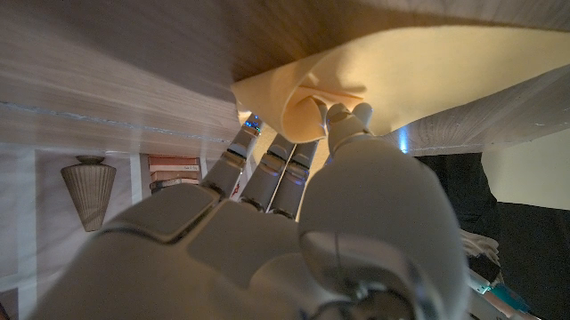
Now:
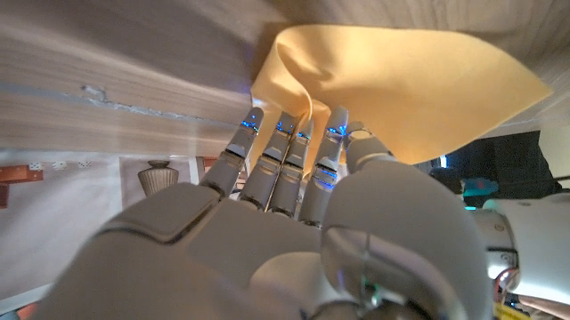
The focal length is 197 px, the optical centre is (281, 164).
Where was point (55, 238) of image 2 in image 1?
out of view
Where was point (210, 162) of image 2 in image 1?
[157, 161]
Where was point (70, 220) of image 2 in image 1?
out of view
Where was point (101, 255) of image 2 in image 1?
on the gripper
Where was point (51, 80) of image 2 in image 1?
out of view
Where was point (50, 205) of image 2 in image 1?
out of view
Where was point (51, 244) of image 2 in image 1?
out of view
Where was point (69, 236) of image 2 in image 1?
out of view
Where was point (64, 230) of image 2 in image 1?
out of view
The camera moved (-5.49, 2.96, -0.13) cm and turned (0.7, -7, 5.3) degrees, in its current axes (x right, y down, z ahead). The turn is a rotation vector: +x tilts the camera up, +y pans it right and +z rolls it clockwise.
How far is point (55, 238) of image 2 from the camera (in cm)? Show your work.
Match in image 1: out of view, so can't triangulate
Depth by eye ≈ 30.7 cm
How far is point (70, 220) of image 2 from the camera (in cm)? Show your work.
Match in image 1: out of view, so can't triangulate
Depth by eye ≈ 32.0 cm
